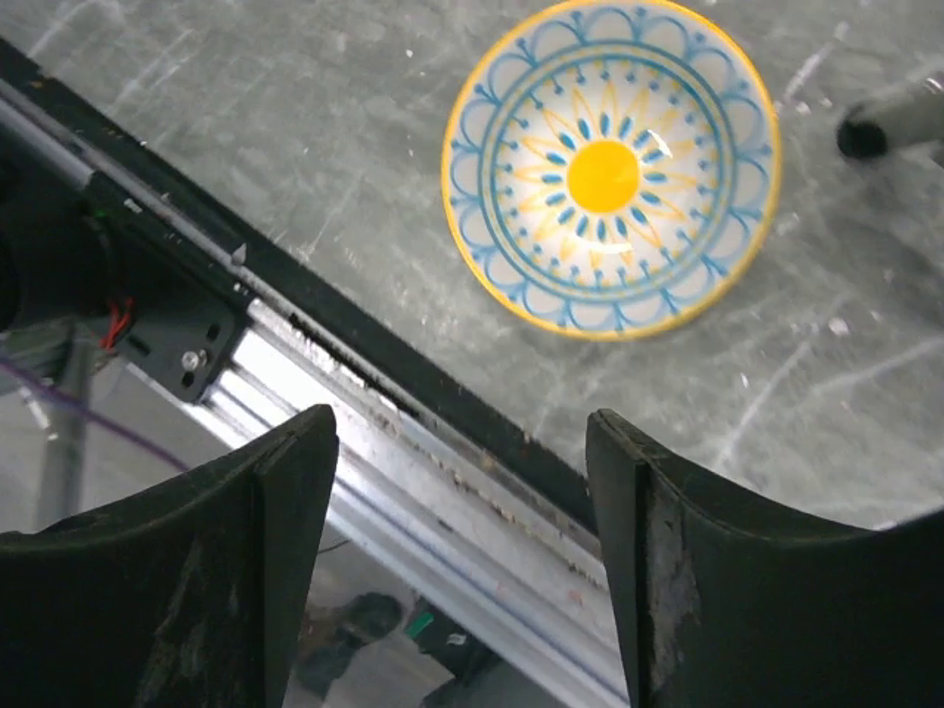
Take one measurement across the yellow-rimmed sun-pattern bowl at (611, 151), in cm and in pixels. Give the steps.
Physical size ≈ 12.2 cm
Edges: (443, 169), (779, 169)
Size in the image = 779 - 443 = 336 px
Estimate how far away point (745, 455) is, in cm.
28.5
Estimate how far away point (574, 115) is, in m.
0.25
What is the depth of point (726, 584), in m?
0.07
